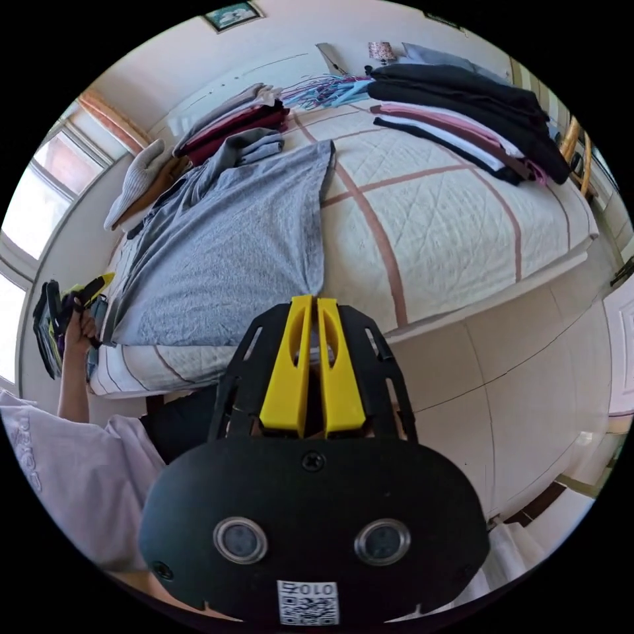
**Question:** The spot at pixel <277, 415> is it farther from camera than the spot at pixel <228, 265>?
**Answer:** No

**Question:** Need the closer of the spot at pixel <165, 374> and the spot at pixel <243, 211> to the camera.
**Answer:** The spot at pixel <243, 211>

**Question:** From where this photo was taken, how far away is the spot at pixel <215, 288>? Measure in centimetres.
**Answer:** 19.4 cm

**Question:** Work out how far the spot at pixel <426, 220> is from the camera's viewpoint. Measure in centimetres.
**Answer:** 14.7 cm

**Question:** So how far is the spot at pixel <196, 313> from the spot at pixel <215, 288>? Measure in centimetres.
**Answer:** 4.1 cm

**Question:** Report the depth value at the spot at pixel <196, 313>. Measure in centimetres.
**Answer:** 19.9 cm

